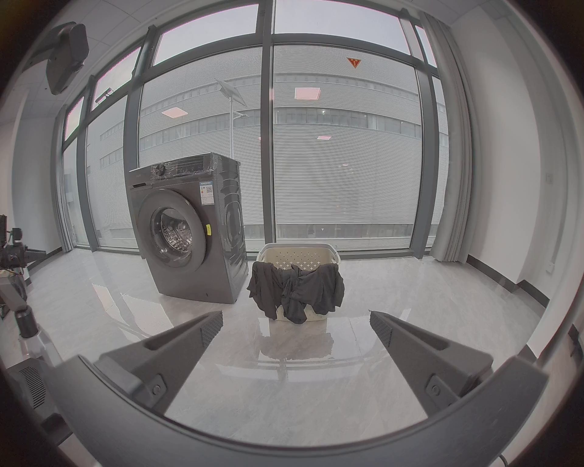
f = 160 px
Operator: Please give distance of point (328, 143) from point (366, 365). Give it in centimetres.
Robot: approx. 144.1 cm
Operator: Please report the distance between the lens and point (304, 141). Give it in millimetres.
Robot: approx. 1150 mm
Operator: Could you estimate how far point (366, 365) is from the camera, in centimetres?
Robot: approx. 49.2 cm
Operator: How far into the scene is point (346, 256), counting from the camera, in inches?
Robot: approx. 55.1 in
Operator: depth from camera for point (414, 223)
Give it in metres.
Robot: approx. 1.375 m
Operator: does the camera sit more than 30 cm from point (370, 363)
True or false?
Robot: true
